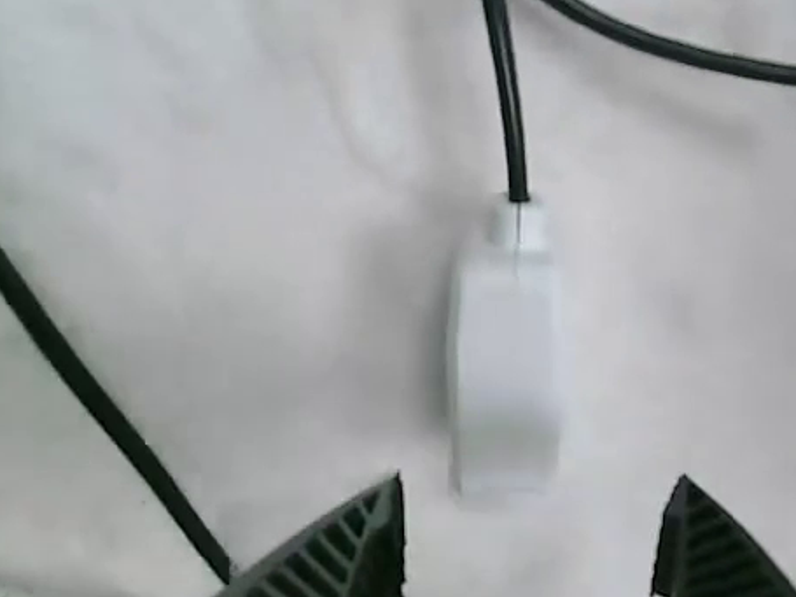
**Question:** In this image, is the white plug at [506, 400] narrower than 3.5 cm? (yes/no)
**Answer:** Yes

